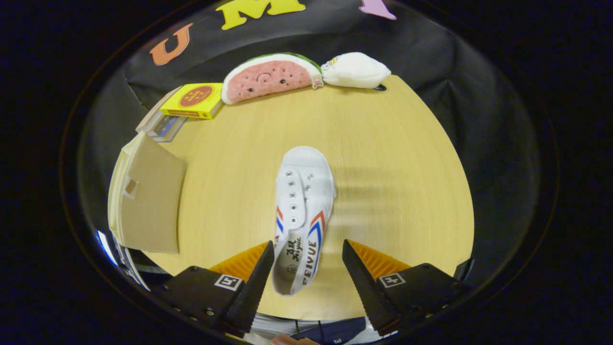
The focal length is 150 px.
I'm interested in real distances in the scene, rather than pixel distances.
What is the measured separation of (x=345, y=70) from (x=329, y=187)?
34.0 cm

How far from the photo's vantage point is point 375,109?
315 millimetres

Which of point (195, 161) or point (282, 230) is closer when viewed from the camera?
point (282, 230)

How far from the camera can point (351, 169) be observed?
25.0 cm

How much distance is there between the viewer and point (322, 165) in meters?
0.202

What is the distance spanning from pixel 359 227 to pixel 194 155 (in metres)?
0.425

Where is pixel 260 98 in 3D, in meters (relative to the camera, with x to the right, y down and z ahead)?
(-0.150, -0.262, 0.382)

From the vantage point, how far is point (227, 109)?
0.383m

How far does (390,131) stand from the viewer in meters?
0.280

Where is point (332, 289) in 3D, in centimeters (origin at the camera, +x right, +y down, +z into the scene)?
(3.2, 19.6, 16.8)

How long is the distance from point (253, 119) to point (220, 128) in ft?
0.348

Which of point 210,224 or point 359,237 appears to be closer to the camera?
point 359,237

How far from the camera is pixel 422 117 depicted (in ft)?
0.974

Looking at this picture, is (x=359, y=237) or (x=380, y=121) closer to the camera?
(x=359, y=237)

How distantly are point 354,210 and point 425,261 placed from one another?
0.177 metres

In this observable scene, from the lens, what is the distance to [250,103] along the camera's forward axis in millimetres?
376

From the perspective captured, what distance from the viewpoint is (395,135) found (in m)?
0.275
